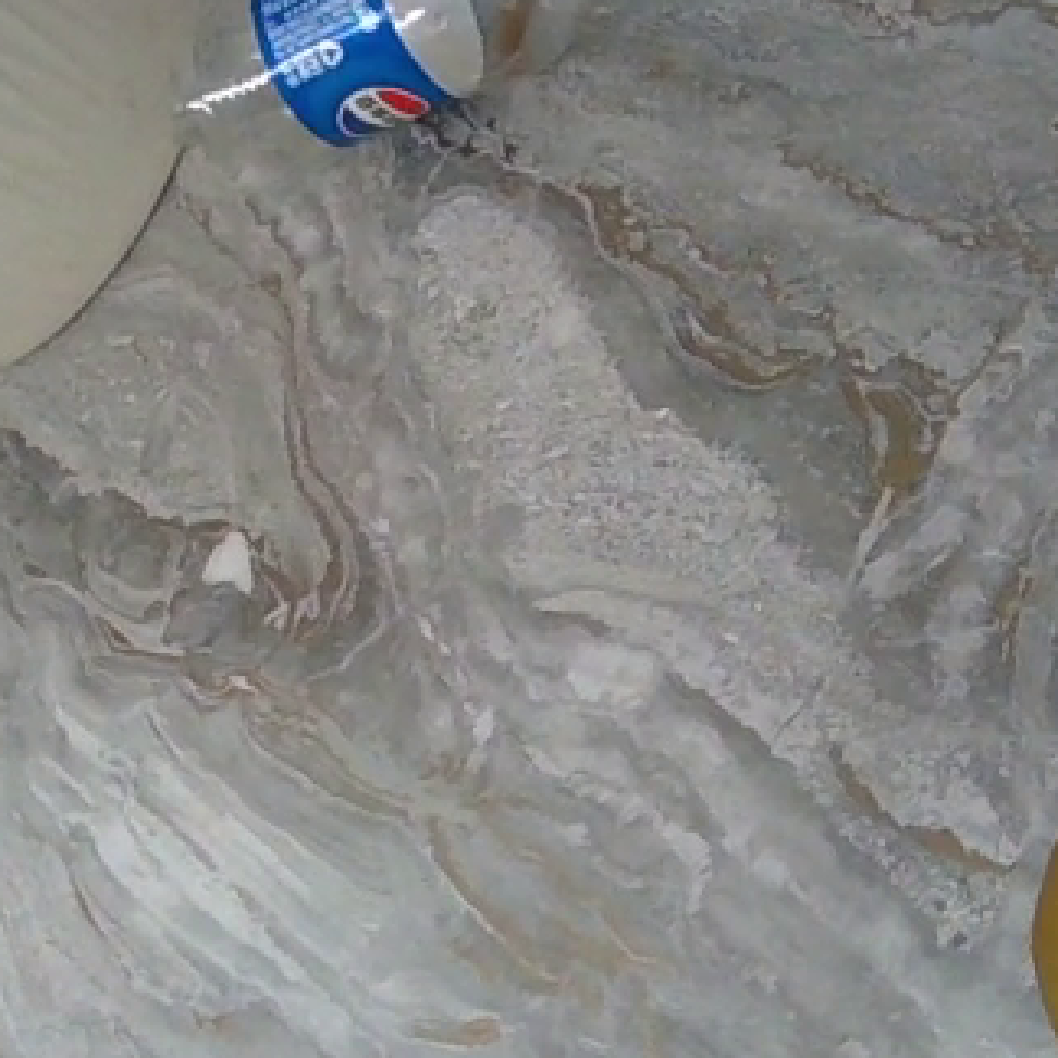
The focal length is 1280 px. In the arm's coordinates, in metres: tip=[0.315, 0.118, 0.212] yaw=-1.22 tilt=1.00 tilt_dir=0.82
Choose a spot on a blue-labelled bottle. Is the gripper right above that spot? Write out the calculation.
Blue-labelled bottle: pixel (413, 8)
Where the gripper would land: (1012, 930)
Offset right in the image ~ -0.094 m
Offset up in the image ~ 0.230 m
Image right, in the arm's axes = (cos(yaw), sin(yaw)) = (cos(-1.22), sin(-1.22)) = (0.344, -0.939)
Image up, in the arm's axes = (-sin(yaw), cos(yaw)) = (0.939, 0.344)
Move = offset right * image right + offset up * image up = -0.094 * (0.344, -0.939) + 0.230 * (0.939, 0.344) = (0.184, 0.167) m
New position = tip + move = (0.315, 0.118) + (0.184, 0.167) = (0.499, 0.285) m
Length of the move = sqrt(0.184**2 + 0.167**2) = 0.248 m
Lined up (within 0.02 m)? 0.248 >= 0.02, so no
